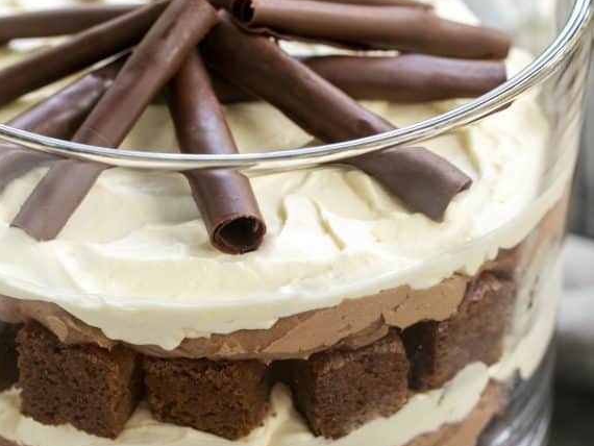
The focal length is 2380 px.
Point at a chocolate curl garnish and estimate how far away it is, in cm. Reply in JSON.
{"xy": [395, 77], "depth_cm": 71.0}
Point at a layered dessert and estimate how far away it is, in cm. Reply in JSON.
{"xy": [220, 268], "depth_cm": 63.8}
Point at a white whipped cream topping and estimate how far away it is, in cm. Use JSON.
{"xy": [156, 215], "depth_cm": 66.1}
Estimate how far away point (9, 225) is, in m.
0.649
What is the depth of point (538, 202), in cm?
67.2
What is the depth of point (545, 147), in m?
0.686
